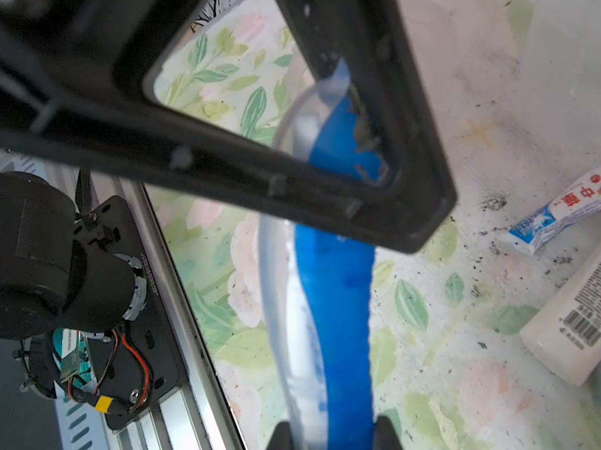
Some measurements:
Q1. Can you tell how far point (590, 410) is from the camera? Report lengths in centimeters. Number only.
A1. 19.7

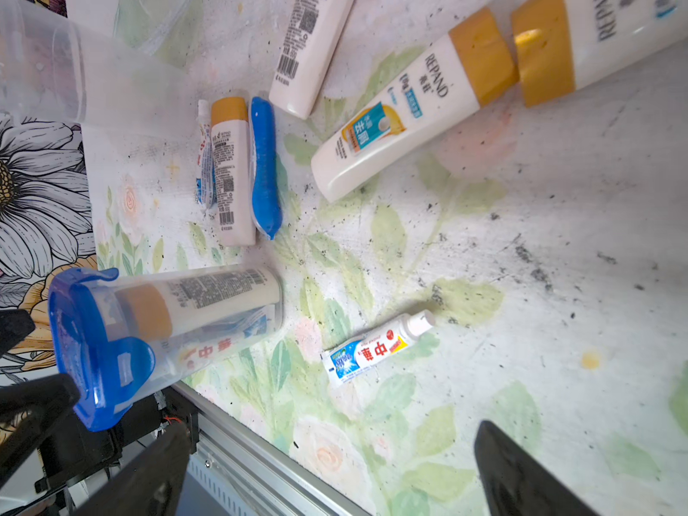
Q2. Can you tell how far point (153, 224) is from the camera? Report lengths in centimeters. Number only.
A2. 39.0

